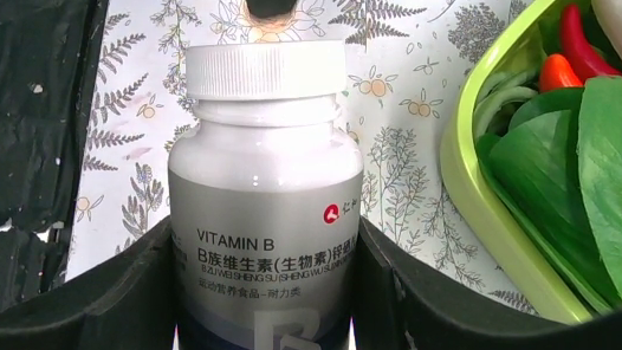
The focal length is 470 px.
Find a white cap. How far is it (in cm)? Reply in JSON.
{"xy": [259, 71], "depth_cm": 9.8}
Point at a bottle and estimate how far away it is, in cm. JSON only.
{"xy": [266, 179], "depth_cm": 10.0}
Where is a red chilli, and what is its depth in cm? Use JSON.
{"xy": [584, 59], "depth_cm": 27.2}
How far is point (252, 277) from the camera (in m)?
0.105
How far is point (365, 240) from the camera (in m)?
0.120
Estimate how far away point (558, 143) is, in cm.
21.4
